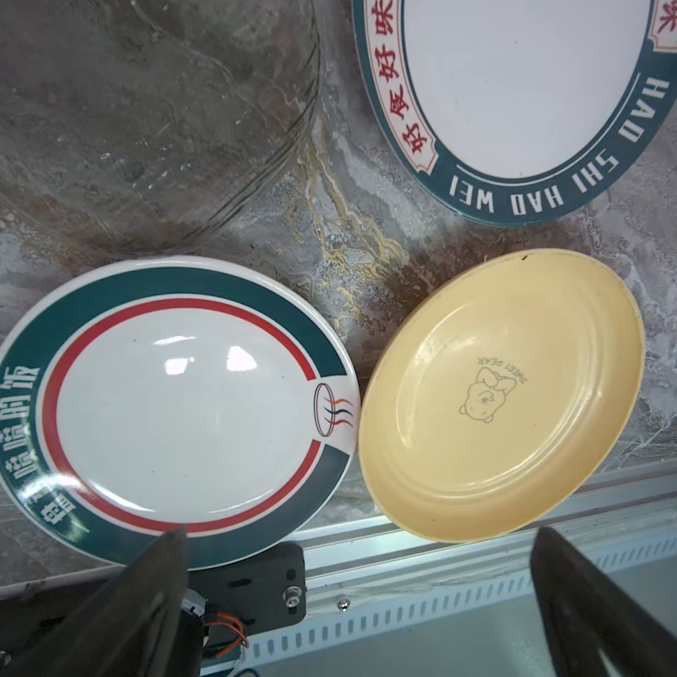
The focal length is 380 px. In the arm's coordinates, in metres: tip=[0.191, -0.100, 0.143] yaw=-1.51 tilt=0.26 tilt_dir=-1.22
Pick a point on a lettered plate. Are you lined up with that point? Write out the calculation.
Lettered plate: at (173, 391)
Where the gripper would land: (299, 341)
Offset right in the picture ≈ -0.070 m
Offset up in the picture ≈ -0.025 m
Picture right, in the arm's axes = (cos(yaw), sin(yaw)) = (cos(-1.51), sin(-1.51)) = (0.061, -0.998)
Picture up, in the arm's axes = (-sin(yaw), cos(yaw)) = (0.998, 0.061)
Move = offset right × picture right + offset up × picture up = -0.070 × (0.061, -0.998) + (-0.025) × (0.998, 0.061) = (-0.029, 0.068) m
New position = tip + move = (0.191, -0.100) + (-0.029, 0.068) = (0.162, -0.032) m
Length of the move = √((-0.029)² + 0.068²) = 0.074 m
Lined up (within 0.02 m)? 0.074 ≥ 0.02, so no
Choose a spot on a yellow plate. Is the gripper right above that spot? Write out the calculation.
Yellow plate: at (508, 377)
Where the gripper would land: (299, 341)
Offset right in the picture ≈ 0.142 m
Offset up in the picture ≈ -0.046 m
Picture right, in the arm's axes = (cos(yaw), sin(yaw)) = (cos(-1.51), sin(-1.51)) = (0.061, -0.998)
Picture up, in the arm's axes = (-sin(yaw), cos(yaw)) = (0.998, 0.061)
Move = offset right × picture right + offset up × picture up = 0.142 × (0.061, -0.998) + (-0.046) × (0.998, 0.061) = (-0.037, -0.145) m
New position = tip + move = (0.191, -0.100) + (-0.037, -0.145) = (0.154, -0.245) m
Length of the move = √((-0.037)² + (-0.145)²) = 0.150 m
Lined up (within 0.02 m)? 0.150 ≥ 0.02, so no
